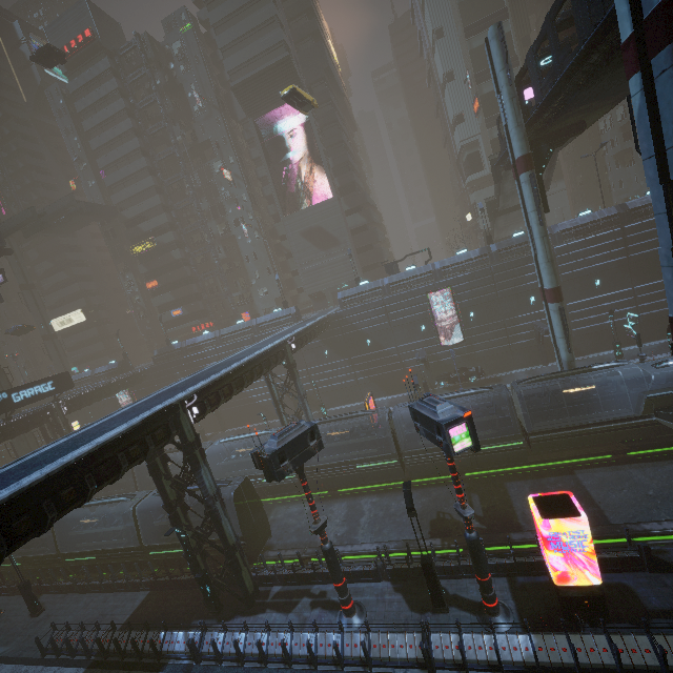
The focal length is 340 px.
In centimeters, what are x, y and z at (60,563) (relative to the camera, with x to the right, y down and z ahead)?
(-2101, 1725, 2561)

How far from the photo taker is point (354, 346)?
137 feet

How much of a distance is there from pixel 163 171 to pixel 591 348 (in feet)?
218

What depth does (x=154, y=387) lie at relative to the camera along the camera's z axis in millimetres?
50625

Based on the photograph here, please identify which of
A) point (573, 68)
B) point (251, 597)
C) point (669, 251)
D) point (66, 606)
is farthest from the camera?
point (66, 606)

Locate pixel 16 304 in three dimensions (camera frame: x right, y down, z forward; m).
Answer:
(-75.59, -7.57, 79.44)

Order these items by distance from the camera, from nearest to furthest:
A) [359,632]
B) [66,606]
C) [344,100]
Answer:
1. [359,632]
2. [66,606]
3. [344,100]

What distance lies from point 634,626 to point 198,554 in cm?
1953

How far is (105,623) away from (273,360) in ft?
61.1

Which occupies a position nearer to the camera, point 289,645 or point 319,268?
point 289,645

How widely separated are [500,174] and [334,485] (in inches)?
1237

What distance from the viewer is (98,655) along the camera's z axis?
17.8 metres

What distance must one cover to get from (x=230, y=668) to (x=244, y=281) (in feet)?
176

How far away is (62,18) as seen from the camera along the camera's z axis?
5188 cm

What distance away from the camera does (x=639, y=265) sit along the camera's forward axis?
32.9 metres

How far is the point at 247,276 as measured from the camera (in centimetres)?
6166

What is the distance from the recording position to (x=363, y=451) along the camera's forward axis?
25.0m

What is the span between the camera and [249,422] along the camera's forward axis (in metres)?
48.0

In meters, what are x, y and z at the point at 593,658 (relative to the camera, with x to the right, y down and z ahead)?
(8.60, 10.78, 11.25)

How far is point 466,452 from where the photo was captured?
902 inches

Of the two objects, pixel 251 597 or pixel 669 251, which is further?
pixel 251 597

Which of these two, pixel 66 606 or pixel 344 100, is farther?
pixel 344 100

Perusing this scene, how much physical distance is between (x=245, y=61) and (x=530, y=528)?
59286mm
